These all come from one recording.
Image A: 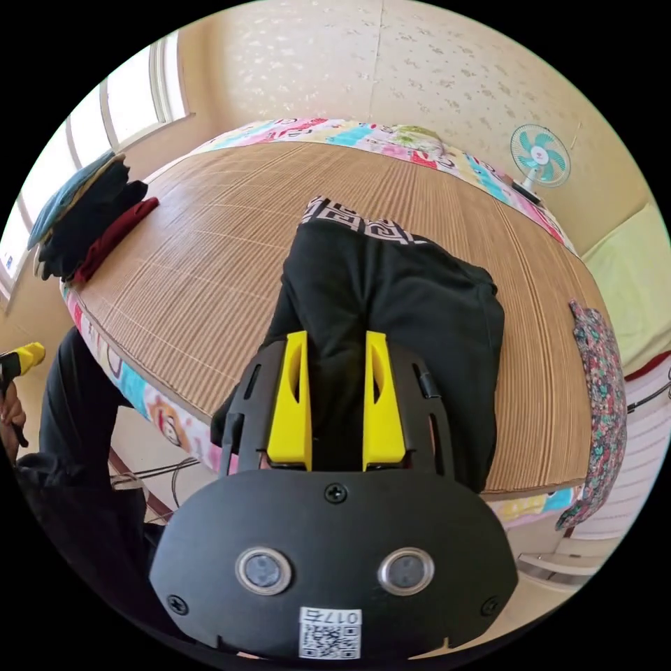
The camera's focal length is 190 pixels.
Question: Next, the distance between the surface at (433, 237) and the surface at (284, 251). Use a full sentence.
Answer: From the surface at (433, 237) to the surface at (284, 251) it is 25.4 cm.

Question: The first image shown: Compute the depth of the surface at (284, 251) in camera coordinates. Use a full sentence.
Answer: From the lens, the surface at (284, 251) is about 23.9 cm away.

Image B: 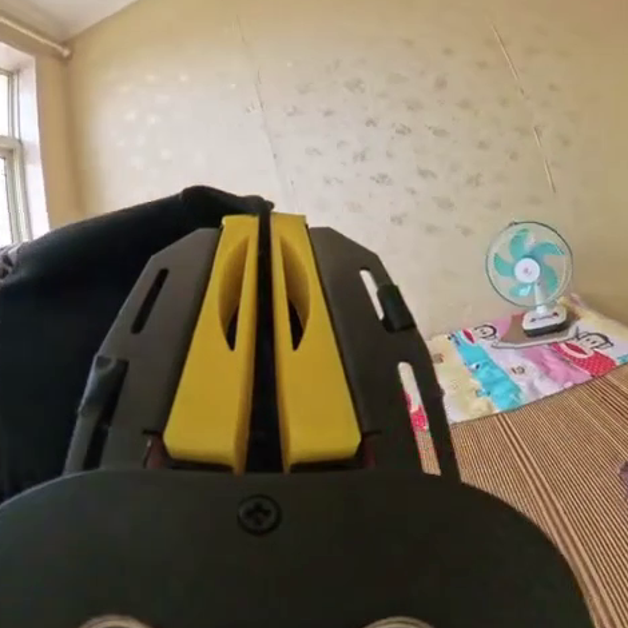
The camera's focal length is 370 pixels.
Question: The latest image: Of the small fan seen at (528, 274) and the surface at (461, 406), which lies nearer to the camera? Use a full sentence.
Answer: Weighing the small fan seen at (528, 274) against the surface at (461, 406) for camera distance, the nearer is the surface at (461, 406).

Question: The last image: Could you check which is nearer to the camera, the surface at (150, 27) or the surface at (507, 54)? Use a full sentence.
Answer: From the camera's viewpoint, the closer of the surface at (150, 27) and the surface at (507, 54) is the surface at (507, 54).

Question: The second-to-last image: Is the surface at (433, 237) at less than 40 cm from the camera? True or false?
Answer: True.

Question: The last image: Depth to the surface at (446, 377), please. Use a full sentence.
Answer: The image puts the surface at (446, 377) at a depth of 148.6 cm.

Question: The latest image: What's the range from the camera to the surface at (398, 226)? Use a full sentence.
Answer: The surface at (398, 226) sits 187.6 cm from the camera.

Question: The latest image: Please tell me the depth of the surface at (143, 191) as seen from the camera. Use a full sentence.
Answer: The z-distance from the camera to the surface at (143, 191) is 202.2 cm.

